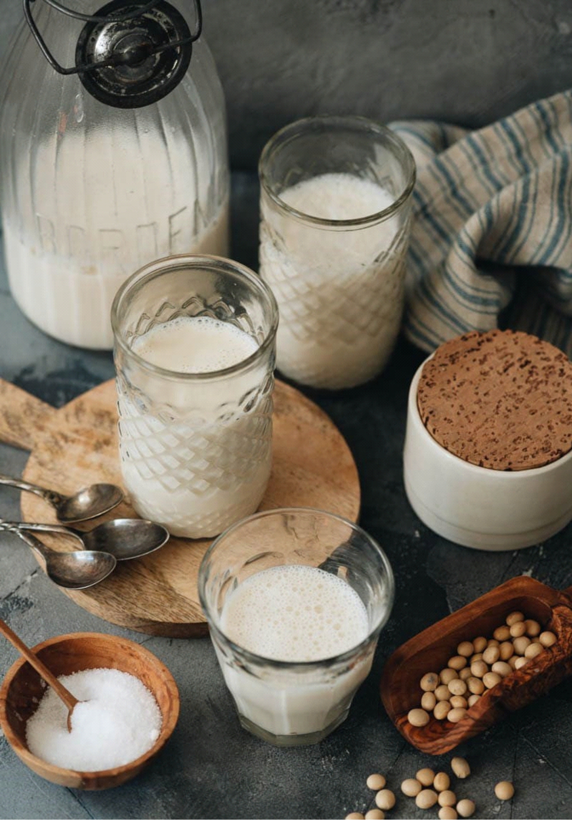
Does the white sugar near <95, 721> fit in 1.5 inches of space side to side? no
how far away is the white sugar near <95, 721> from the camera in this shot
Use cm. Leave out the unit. 81.5
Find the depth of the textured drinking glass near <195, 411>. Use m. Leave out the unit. 0.817
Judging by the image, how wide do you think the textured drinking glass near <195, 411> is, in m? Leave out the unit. 0.074
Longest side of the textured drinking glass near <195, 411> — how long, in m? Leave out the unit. 0.136
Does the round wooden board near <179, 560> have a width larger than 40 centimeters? no
